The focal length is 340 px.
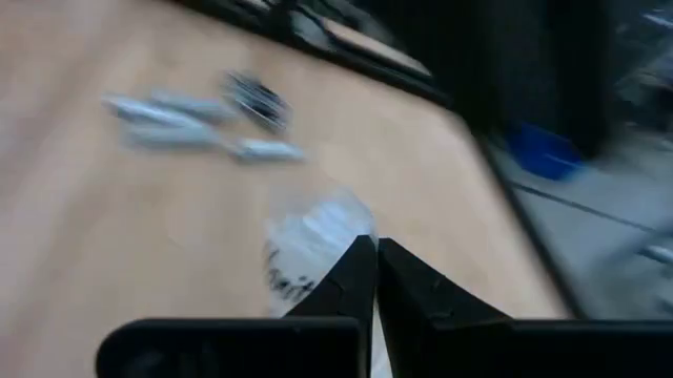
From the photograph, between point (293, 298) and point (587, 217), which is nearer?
point (293, 298)

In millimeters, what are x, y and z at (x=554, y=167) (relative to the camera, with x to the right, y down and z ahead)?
(1785, -190, 2783)

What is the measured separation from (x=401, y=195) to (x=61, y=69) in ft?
1.199

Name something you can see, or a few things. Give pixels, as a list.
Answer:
- clear plastic packet (305, 244)

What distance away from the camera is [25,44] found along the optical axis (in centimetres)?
31.3

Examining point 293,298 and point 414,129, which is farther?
point 414,129

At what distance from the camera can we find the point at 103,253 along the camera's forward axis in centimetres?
22.6

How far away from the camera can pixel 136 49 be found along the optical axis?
376 mm

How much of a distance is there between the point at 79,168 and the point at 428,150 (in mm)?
419

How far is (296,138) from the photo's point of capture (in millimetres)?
395

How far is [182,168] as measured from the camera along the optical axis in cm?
29.9

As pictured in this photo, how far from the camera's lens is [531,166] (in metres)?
2.782

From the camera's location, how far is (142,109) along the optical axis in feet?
1.006

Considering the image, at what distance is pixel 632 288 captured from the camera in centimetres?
223.8

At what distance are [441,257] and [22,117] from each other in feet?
1.299

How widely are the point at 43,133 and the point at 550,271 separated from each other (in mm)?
547

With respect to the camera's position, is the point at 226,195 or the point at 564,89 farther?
the point at 226,195

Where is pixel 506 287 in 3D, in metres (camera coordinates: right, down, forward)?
(0.189, 0.109, 0.379)
